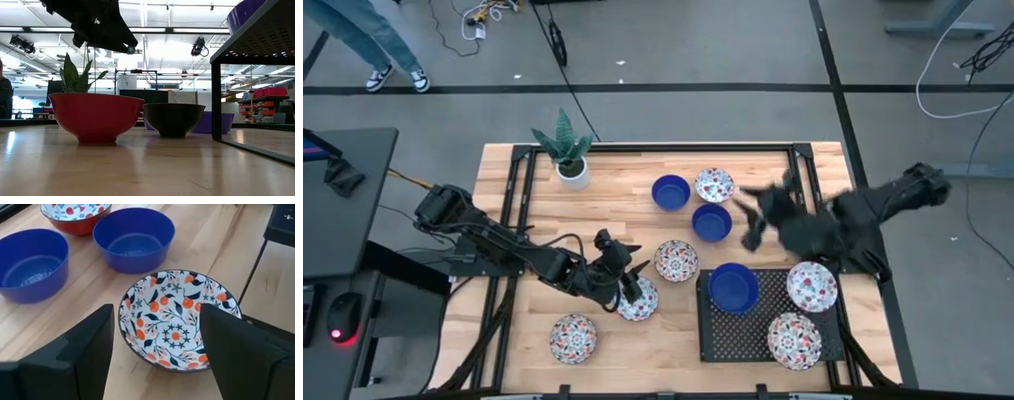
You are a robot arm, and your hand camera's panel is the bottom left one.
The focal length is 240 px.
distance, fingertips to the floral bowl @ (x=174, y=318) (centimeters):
18
